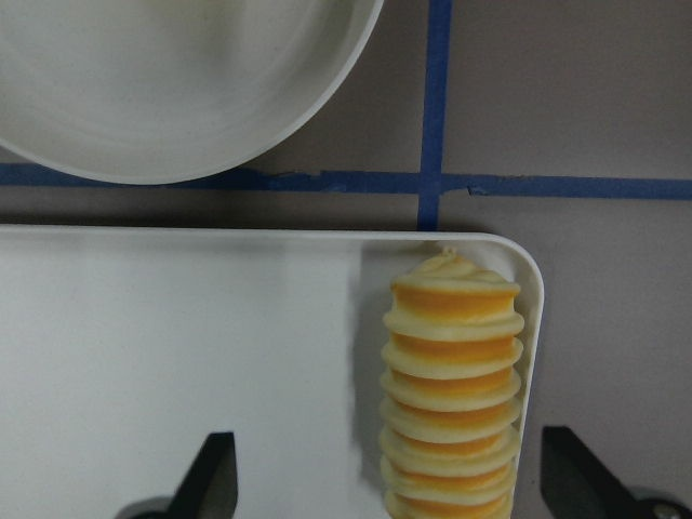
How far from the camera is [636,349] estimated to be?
0.874 ft

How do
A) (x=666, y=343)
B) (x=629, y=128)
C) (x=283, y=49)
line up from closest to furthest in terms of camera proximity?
(x=283, y=49) < (x=629, y=128) < (x=666, y=343)

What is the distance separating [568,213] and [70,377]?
25.7 centimetres

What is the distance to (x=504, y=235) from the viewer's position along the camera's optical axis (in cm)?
24.5

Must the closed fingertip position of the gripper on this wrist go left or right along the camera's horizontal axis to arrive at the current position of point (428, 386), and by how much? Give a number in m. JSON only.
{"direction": "right", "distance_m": 0.023}

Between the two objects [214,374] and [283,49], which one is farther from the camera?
[214,374]

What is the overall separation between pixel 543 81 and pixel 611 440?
199mm

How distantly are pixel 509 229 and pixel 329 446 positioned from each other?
14.6 cm

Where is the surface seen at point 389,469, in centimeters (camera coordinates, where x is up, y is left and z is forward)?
(-10.2, -2.0, 24.4)

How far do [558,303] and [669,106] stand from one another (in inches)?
4.16

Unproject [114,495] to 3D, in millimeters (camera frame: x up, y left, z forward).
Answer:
(-126, 125, 267)

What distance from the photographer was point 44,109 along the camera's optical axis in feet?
0.68

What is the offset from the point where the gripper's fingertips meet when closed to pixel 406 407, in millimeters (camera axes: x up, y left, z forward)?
(-10, -15, 69)

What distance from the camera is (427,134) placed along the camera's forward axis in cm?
23.0

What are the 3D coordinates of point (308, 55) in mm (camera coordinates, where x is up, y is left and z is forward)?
(84, 16, 207)

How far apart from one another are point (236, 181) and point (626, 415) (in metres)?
0.24

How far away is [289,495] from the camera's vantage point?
10.80 inches

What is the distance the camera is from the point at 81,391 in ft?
0.82

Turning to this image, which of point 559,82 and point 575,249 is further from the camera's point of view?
point 575,249

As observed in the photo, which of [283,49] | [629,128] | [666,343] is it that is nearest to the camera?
[283,49]

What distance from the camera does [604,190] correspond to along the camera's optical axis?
0.793 ft

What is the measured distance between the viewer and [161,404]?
255 millimetres

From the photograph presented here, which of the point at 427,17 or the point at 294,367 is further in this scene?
the point at 294,367

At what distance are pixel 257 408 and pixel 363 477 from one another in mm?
71

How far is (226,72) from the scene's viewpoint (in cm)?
21.3

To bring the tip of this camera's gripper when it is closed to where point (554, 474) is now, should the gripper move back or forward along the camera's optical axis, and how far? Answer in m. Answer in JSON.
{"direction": "back", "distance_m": 0.024}

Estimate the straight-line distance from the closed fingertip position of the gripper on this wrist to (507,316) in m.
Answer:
0.09
